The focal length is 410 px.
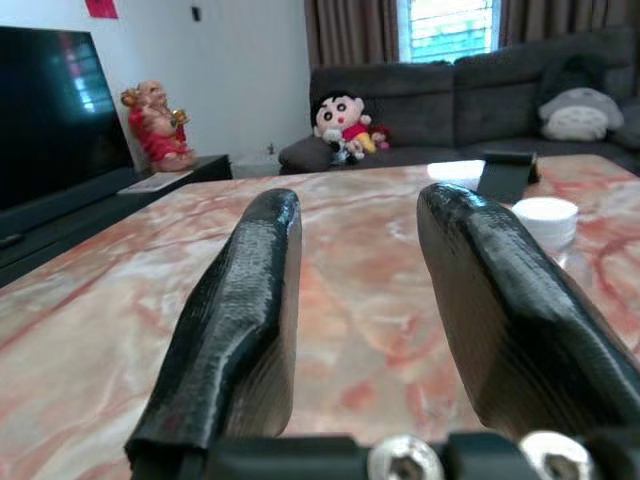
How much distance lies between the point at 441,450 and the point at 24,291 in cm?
64.0

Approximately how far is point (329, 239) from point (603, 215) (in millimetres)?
339

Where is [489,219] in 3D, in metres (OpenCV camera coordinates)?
(0.030, -0.003, 0.071)

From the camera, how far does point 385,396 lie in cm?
28.1

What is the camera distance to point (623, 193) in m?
0.550

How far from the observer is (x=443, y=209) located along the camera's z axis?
82 mm

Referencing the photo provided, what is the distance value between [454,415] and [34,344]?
407mm

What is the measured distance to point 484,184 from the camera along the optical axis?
0.609 meters

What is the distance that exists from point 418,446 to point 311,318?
13.06 inches

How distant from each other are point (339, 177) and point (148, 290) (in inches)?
18.02

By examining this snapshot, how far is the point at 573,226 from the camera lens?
8.06 inches

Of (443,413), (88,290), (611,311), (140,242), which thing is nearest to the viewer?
(443,413)

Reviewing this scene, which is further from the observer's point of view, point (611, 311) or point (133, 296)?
point (133, 296)

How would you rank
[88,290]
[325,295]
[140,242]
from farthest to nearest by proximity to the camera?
[140,242]
[88,290]
[325,295]

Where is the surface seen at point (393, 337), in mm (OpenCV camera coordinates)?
(62, 85, 338)

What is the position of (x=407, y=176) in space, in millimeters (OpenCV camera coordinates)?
(165, -109, 761)

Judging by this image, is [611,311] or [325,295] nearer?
[611,311]

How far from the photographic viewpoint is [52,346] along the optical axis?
0.407m

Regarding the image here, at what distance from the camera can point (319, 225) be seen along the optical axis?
0.598 meters

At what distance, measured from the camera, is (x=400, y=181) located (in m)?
0.740

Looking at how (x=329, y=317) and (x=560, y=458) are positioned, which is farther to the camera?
(x=329, y=317)

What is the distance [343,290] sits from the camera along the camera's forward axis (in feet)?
1.372

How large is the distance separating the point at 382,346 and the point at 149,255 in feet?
1.318
